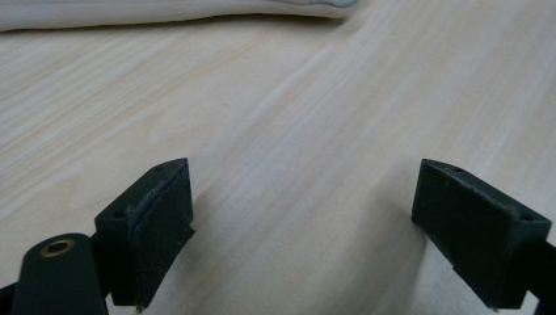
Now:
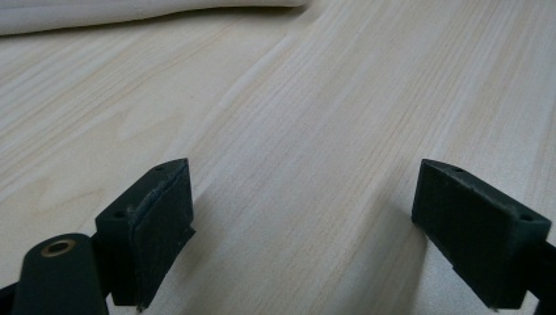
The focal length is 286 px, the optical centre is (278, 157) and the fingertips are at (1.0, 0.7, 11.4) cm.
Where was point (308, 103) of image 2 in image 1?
[343, 120]
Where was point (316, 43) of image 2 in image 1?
[355, 57]
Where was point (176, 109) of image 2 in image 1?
[208, 116]
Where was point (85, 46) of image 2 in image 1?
[123, 45]
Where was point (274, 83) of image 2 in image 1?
[310, 96]
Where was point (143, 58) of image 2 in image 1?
[179, 60]
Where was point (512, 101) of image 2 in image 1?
out of view
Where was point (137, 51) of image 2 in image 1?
[173, 53]
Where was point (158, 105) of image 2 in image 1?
[190, 110]
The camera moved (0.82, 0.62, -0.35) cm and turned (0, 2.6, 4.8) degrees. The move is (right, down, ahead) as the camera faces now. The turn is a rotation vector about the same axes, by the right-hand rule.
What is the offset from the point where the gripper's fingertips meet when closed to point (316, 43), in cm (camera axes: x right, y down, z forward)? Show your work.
Match in image 1: (355, 57)
Lens distortion: small
With the camera's turn undone = (355, 57) rotated by (0, -2.6, -4.8) degrees = (333, 53)
Shift in x = 333 - 316 = 17 px
Pixels from centre = 333 - 278 = 55 px
Depth = (focal length * move right - pixels from centre * move ahead) / shift = (286 * 0.82 - 55 * (-0.35)) / 17 = (234.52 - (-19.25)) / 17 = 253.77 / 17 = 14.9 cm
Right of the camera = (x - centre x) * depth / focal length = (316 - 278) * 14.9 / 286 = 2.0 cm
Down from the camera = (y - centre y) * depth / focal length = (43 - 157) * 14.9 / 286 = -5.9 cm
Offset = (right, down, depth) - fingertips = (2.0, -5.9, 14.9) - (1.0, 0.7, 11.4) = (1.0, -6.6, 3.5) cm
Between the fingers? no
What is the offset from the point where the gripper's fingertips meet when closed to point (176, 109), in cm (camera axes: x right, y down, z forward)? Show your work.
Match in image 1: (208, 116)
Lens distortion: small
With the camera's turn undone = (208, 116) rotated by (0, -2.6, -4.8) degrees = (191, 122)
Shift in x = 191 - 176 = 15 px
Pixels from centre = 191 - 278 = -87 px
Depth = (focal length * move right - pixels from centre * move ahead) / shift = (286 * 0.82 - (-87) * (-0.35)) / 15 = (234.52 - 30.45) / 15 = 204.07 / 15 = 13.6 cm
Right of the camera = (x - centre x) * depth / focal length = (176 - 278) * 13.6 / 286 = -4.9 cm
Down from the camera = (y - centre y) * depth / focal length = (109 - 157) * 13.6 / 286 = -2.3 cm
Offset = (right, down, depth) - fingertips = (-4.9, -2.3, 13.6) - (1.0, 0.7, 11.4) = (-5.9, -3.0, 2.2) cm
Between the fingers? no
